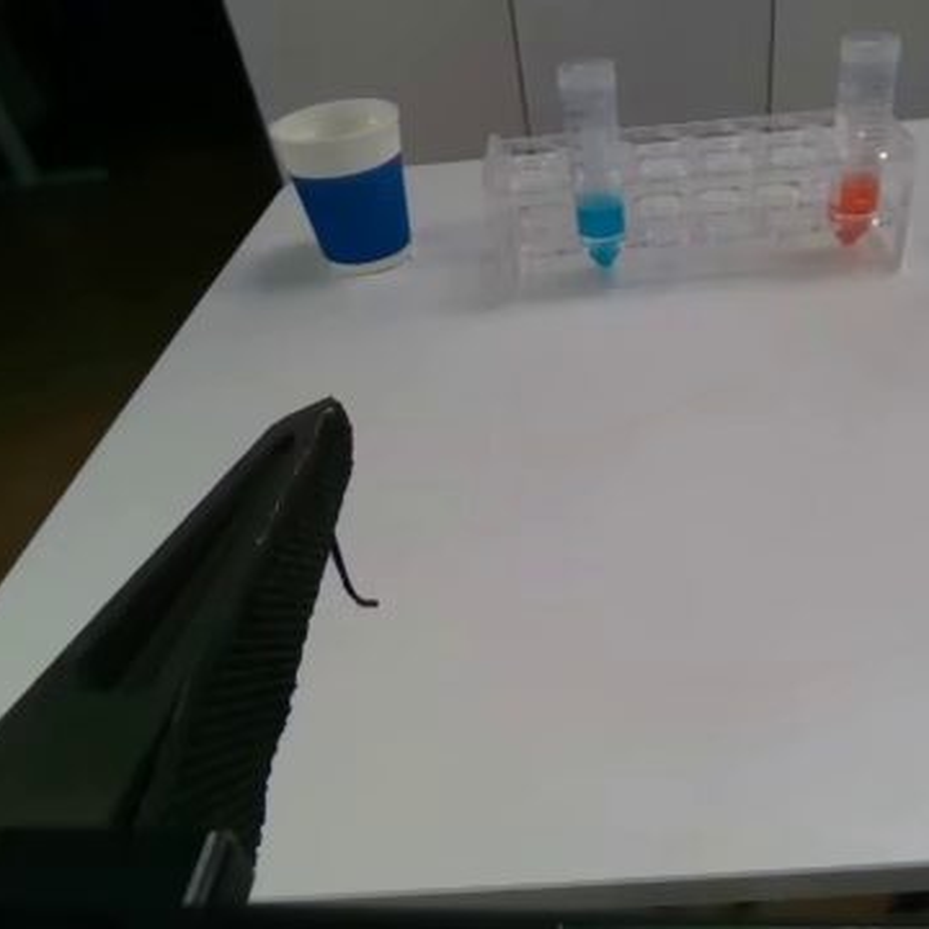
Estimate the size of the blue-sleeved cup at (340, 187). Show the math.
Real size ~ 10.9 cm
Opposite edges: (332, 101), (348, 273)
Size in the image = sqrt((348 - 332)**2 + (273 - 101)**2) = 173 px
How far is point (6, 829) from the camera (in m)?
0.061
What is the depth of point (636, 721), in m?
0.281
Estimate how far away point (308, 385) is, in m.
0.449
